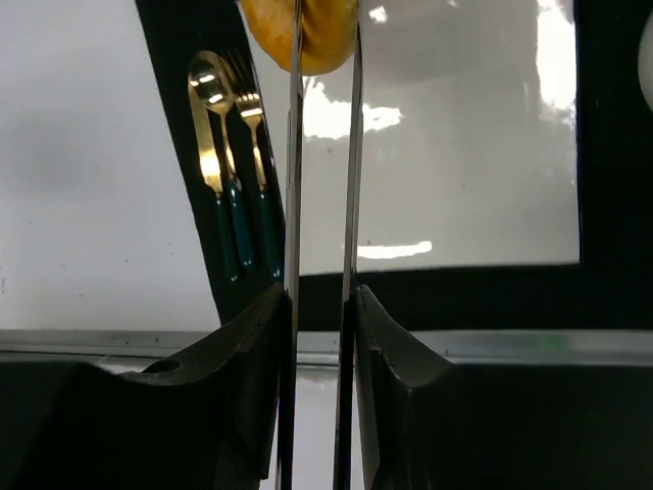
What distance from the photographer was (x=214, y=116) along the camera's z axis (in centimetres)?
34.1

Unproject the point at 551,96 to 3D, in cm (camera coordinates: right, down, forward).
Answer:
(13.5, -9.1, 24.8)

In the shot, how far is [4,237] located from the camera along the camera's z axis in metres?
0.496

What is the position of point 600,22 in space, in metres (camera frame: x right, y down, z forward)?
(0.155, -0.128, 0.232)

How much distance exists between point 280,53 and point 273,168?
134 mm

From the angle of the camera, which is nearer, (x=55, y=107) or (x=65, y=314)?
(x=55, y=107)

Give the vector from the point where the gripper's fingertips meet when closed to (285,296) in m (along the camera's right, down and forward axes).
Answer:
(-0.011, -0.001, -0.013)

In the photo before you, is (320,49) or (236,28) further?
(236,28)

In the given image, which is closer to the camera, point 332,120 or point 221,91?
point 332,120

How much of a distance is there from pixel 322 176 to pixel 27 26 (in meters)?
0.347

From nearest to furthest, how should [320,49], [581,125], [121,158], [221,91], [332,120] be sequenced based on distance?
[320,49]
[581,125]
[332,120]
[221,91]
[121,158]

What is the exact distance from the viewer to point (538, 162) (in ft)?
0.855

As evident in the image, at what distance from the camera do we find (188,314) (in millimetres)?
424

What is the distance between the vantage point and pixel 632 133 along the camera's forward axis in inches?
9.52

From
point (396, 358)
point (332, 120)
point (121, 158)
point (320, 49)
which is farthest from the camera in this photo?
point (121, 158)

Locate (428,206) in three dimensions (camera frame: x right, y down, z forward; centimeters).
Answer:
(6.8, -2.6, 29.3)

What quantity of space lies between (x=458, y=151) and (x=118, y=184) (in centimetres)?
33.4

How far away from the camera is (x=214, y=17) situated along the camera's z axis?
0.311 meters

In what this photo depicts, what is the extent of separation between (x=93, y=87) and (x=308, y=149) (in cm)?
24.1

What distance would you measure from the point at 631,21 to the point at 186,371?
29.3cm

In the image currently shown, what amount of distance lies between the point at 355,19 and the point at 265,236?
0.202 metres

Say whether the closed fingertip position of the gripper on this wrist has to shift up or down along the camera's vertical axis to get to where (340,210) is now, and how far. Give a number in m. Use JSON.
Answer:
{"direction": "up", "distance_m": 0.044}

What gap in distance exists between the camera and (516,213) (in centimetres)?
27.3

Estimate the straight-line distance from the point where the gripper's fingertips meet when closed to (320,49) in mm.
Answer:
120

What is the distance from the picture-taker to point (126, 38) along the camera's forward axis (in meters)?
0.359

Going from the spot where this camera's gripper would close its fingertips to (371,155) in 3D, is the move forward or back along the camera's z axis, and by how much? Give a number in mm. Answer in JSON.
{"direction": "forward", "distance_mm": 148}

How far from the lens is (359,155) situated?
296mm
